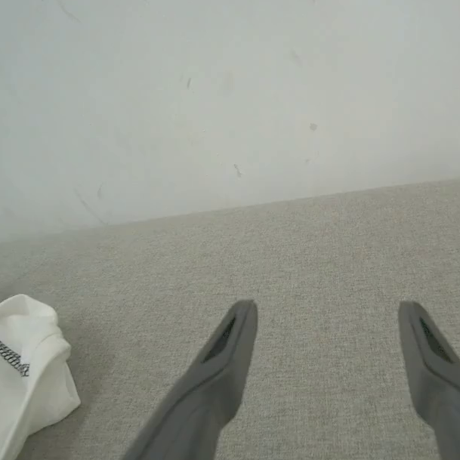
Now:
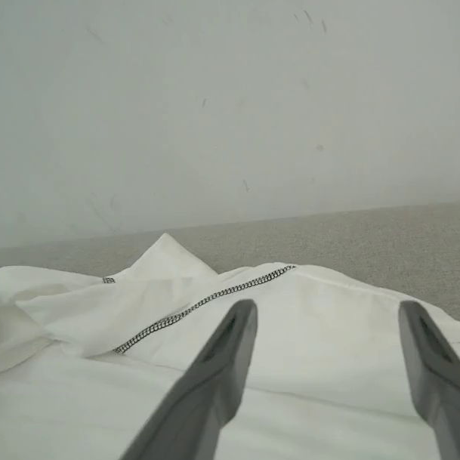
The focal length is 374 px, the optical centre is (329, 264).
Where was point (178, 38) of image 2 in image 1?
[157, 12]
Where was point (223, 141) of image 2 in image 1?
[211, 123]
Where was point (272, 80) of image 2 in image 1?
[259, 54]
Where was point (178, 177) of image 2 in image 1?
[166, 163]
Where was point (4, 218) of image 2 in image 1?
out of view
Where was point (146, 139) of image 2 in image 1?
[131, 124]
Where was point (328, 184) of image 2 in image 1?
[324, 165]
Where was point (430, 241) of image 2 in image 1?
[434, 218]
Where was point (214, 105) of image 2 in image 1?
[199, 84]
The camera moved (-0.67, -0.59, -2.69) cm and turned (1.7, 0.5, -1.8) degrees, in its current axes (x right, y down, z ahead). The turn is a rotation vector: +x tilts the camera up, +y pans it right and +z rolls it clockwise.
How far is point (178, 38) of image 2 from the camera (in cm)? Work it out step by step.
Same point in image 1: (157, 12)
Lens distortion: too large to triangulate
Depth by eye ≈ 47.8 cm
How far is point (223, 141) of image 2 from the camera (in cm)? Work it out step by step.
Same point in image 1: (211, 123)
Lens distortion: small
With the camera's turn undone = (211, 123) rotated by (-1.7, -0.5, 1.8) degrees = (213, 132)
Disparity in x = 213 - 223 = -10 px
Pixels from centre = 213 - 329 = -116 px
Depth = (focal length * move right - pixels from centre * move ahead) / disparity = (374 * (-0.67) - (-116) * (-2.69)) / (-10) = (-250.58 - 312.04) / (-10) = -562.62 / (-10) = 56.3 cm
